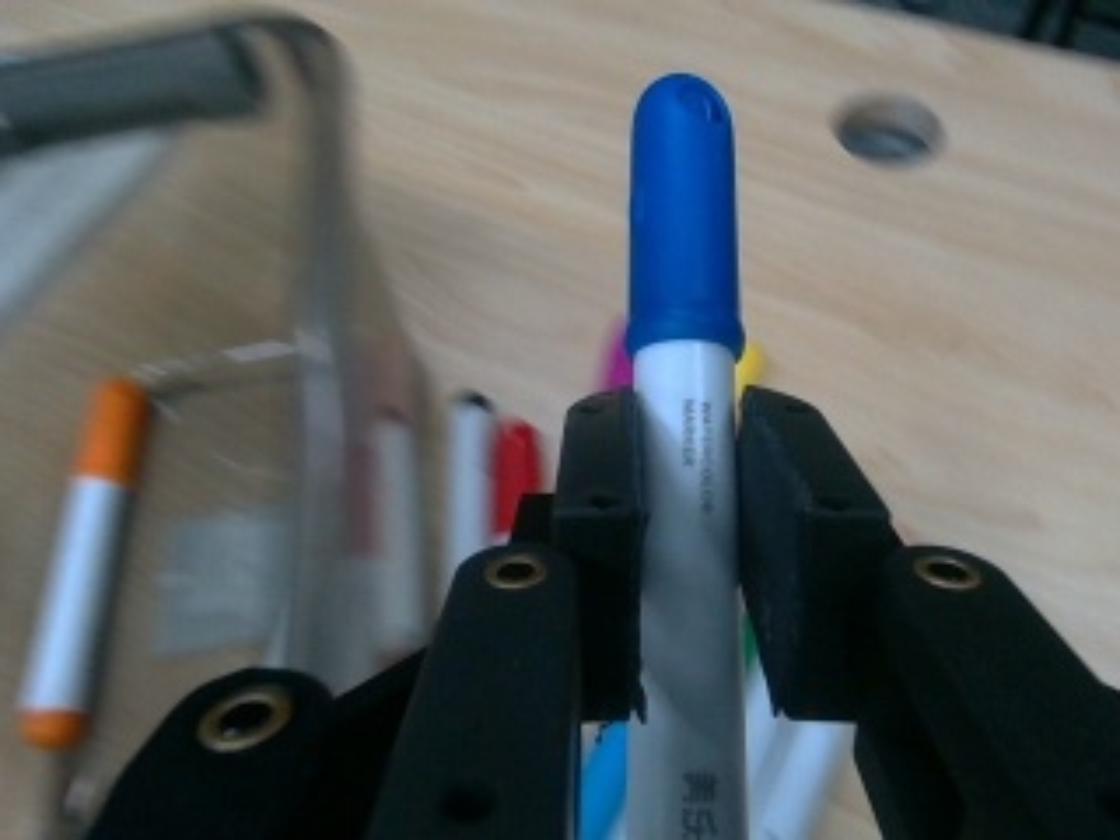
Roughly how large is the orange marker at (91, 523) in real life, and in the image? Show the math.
True span ≈ 13.3 cm
Endpoints: (45, 747), (121, 380)
Apparent span = √((121 - 45)² + (747 - 380)²) = 375 px
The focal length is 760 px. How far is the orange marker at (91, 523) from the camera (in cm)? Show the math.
Distance = focal length · true span / apparent span = 760 · 13.3 / 375 = 27.0 cm
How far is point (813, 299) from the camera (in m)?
0.311
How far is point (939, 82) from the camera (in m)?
0.370
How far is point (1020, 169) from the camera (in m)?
0.337
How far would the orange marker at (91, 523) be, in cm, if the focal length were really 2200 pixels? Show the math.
Distance = focal length · true span / apparent span = 2200 · 13.3 / 375 = 78.0 cm
